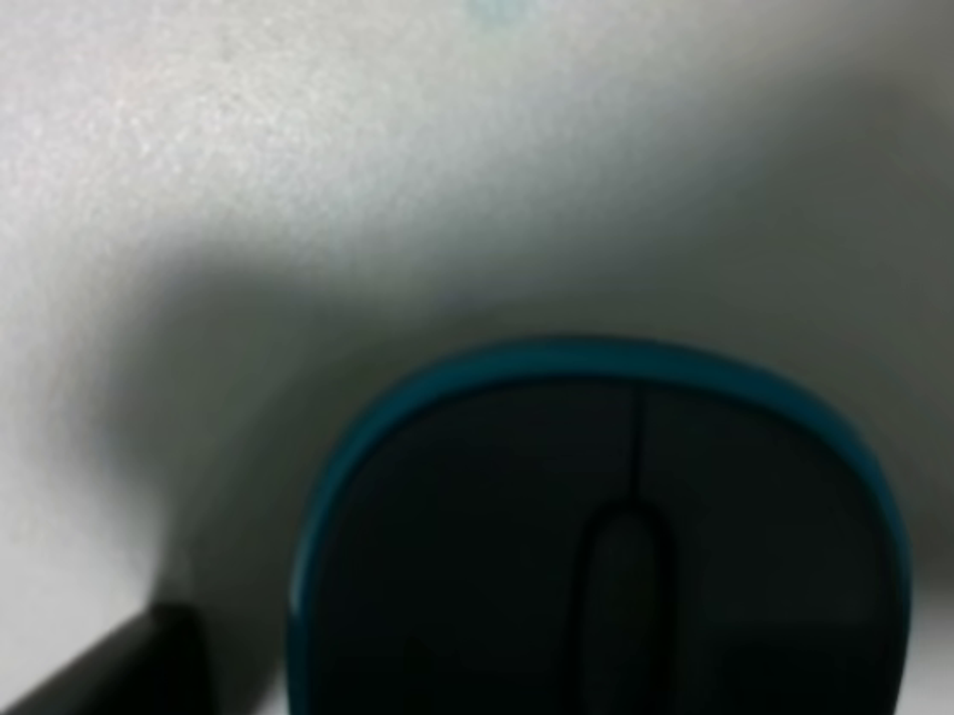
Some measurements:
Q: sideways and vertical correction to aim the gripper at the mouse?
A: Roughly 0.000 meters right and 0.028 meters up.
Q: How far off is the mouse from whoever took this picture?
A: Roughly 0.090 meters from the viewpoint.
